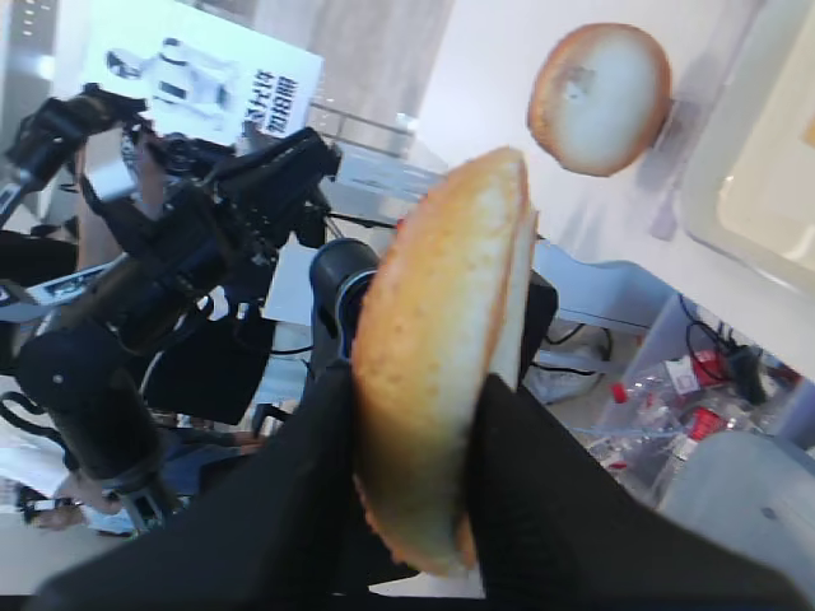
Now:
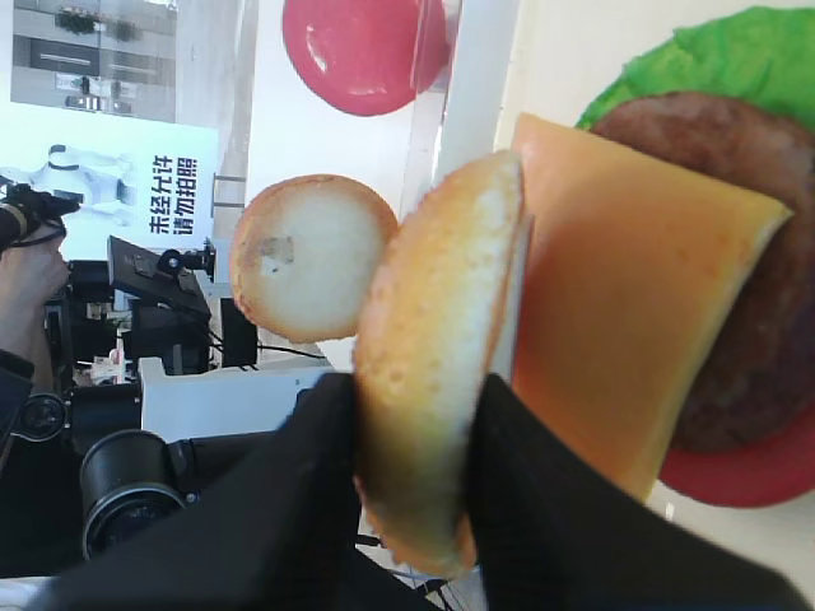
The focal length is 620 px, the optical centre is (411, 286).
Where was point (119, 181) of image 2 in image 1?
[221, 86]
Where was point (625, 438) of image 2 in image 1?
out of view
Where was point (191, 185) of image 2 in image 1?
[287, 105]
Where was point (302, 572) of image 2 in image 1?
on the gripper
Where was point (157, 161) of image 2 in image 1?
[260, 74]
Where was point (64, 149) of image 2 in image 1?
[177, 44]
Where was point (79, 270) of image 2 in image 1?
[199, 150]
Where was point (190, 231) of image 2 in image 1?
hidden
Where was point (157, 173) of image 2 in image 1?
[257, 87]
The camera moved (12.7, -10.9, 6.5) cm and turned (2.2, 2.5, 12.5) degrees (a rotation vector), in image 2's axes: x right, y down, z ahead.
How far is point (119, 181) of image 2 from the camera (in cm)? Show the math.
In image 1: (221, 86)
Lens distortion: small
Without the rotation = (221, 86) rotated by (-2.2, -2.5, -12.5) degrees = (157, 158)
Disparity in x = 157 - 119 = 38 px
Pixels from centre = 157 - 411 = -254 px
Depth = (focal length * move right - pixels from centre * move ahead) / disparity = (620 * 12.7 - (-254) * 6.5) / 38 = (7874 - (-1651)) / 38 = 9525 / 38 = 250.7 cm
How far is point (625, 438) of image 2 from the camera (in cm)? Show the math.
In image 1: out of view, so can't triangulate
Estimated depth ≈ 14.7 cm
